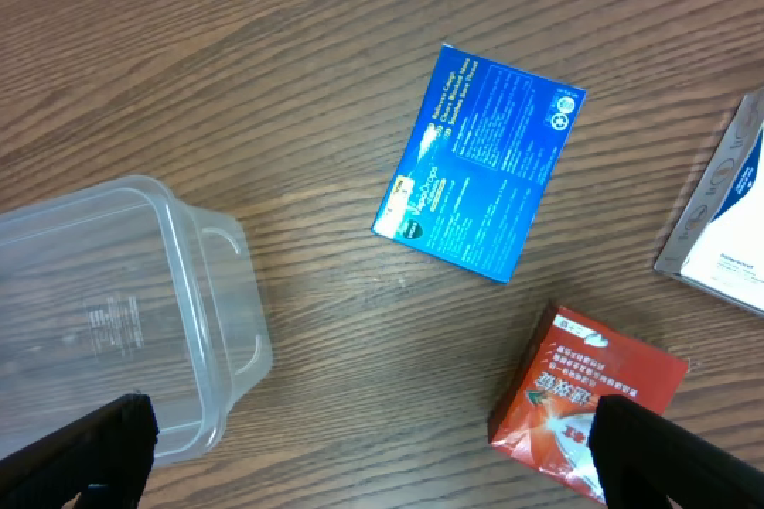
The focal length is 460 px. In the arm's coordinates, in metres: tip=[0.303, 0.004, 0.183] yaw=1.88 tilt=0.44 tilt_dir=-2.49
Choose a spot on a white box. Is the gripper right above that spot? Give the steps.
White box: pixel (759, 204)
Where the gripper would land: (416, 303)
Gap right in the picture: about 0.167 m
Gap up in the picture: about 0.058 m
Picture right, in the arm's axes = (cos(yaw), sin(yaw)) = (cos(1.88), sin(1.88)) = (-0.304, 0.953)
Picture up, in the arm's axes = (-sin(yaw), cos(yaw)) = (-0.953, -0.304)
Move = gap right * picture right + gap up * picture up = 0.167 * (-0.304, 0.953) + 0.058 * (-0.953, -0.304) = (-0.106, 0.142) m
Goal = tip + move = (0.303, 0.004) + (-0.106, 0.142) = (0.197, 0.146) m
Distance to move = sqrt((-0.106)^2 + 0.142^2) = 0.177 m
Lined up (within 0.02 m)? 0.177 >= 0.02, so no
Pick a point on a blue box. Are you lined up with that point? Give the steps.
Blue box: pixel (478, 160)
Where the gripper would land: (416, 303)
Gap right in the picture: about 0.034 m
Gap up in the picture: about 0.084 m
Picture right, in the arm's axes = (cos(yaw), sin(yaw)) = (cos(1.88), sin(1.88)) = (-0.304, 0.953)
Picture up, in the arm's axes = (-sin(yaw), cos(yaw)) = (-0.953, -0.304)
Move = gap right * picture right + gap up * picture up = 0.034 * (-0.304, 0.953) + 0.084 * (-0.953, -0.304) = (-0.090, 0.007) m
Goal = tip + move = (0.303, 0.004) + (-0.090, 0.007) = (0.213, 0.011) m
Distance to move = sqrt((-0.090)^2 + 0.007^2) = 0.090 m
Lined up (within 0.02 m)? 0.090 >= 0.02, so no
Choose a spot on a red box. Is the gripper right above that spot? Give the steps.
Red box: pixel (579, 389)
Where the gripper would land: (416, 303)
Gap right in the picture: about 0.088 m
Gap up in the picture: about -0.040 m
Picture right, in the arm's axes = (cos(yaw), sin(yaw)) = (cos(1.88), sin(1.88)) = (-0.304, 0.953)
Picture up, in the arm's axes = (-sin(yaw), cos(yaw)) = (-0.953, -0.304)
Move = gap right * picture right + gap up * picture up = 0.088 * (-0.304, 0.953) + (-0.040) * (-0.953, -0.304) = (0.011, 0.096) m
Goal = tip + move = (0.303, 0.004) + (0.011, 0.096) = (0.314, 0.100) m
Distance to move = sqrt(0.011^2 + 0.096^2) = 0.097 m
Lined up (within 0.02 m)? 0.097 >= 0.02, so no
